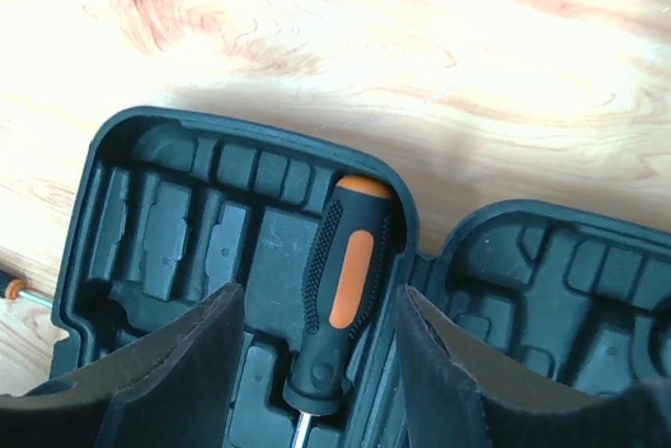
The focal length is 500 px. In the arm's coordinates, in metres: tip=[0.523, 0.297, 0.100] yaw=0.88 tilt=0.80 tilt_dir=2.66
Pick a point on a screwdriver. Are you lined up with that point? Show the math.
Screwdriver: pixel (350, 246)
Going straight down, the gripper lands at: (344, 275)
Gap right in the image ~ 0.002 m
Gap up in the image ~ 0.011 m
Image right, in the arm's axes = (cos(yaw), sin(yaw)) = (cos(0.88), sin(0.88)) = (0.637, 0.771)
Image up, in the arm's axes = (-sin(yaw), cos(yaw)) = (-0.771, 0.637)
Move = gap right * image right + gap up * image up = 0.002 * (0.637, 0.771) + 0.011 * (-0.771, 0.637) = (-0.007, 0.009) m
Goal = tip + move = (0.523, 0.297) + (-0.007, 0.009) = (0.516, 0.306) m
Length of the move = sqrt((-0.007)**2 + 0.009**2) = 0.011 m
Lined up (within 0.02 m)? 0.011 < 0.02, so yes
